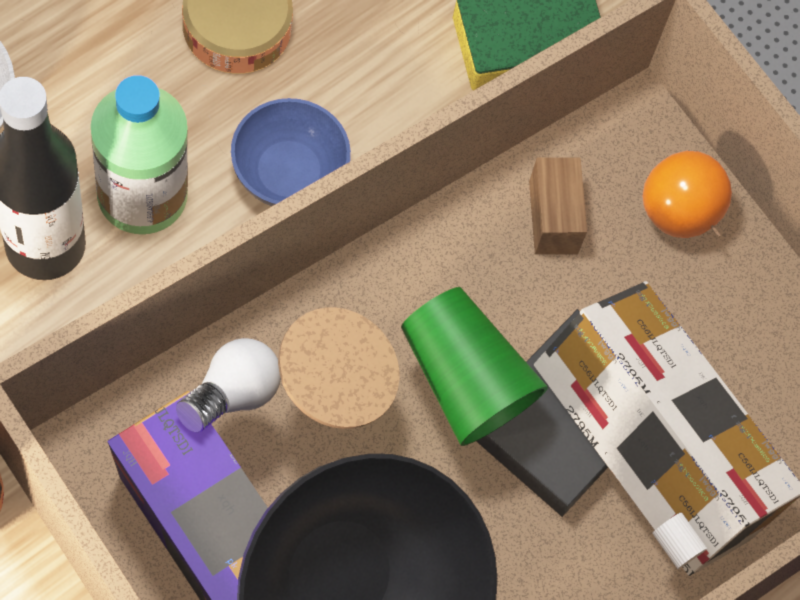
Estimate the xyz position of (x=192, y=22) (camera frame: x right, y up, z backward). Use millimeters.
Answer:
(-158, 212, -1649)

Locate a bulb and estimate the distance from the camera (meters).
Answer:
(232, 384), 1.452 meters

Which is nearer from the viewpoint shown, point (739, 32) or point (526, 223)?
point (526, 223)

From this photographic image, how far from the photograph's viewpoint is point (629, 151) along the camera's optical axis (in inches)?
65.98

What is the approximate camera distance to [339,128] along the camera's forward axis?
5.338ft

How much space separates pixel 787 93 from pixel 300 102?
50.35 inches

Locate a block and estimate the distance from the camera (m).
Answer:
(557, 205), 1.607 m

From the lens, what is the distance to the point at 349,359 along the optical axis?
149.1cm

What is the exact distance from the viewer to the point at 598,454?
60.93 inches

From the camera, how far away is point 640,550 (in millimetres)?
1553

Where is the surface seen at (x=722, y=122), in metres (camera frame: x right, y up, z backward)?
(0.246, 0.135, -1.647)

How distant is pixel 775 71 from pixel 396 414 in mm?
1353

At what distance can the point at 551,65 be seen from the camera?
1.57 meters

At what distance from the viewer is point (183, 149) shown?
153.4cm

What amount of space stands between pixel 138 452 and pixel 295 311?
7.88 inches

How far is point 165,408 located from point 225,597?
0.449 ft

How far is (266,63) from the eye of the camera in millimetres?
1670

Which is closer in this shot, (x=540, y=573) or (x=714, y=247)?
(x=540, y=573)

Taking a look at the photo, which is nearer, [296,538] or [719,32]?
[296,538]
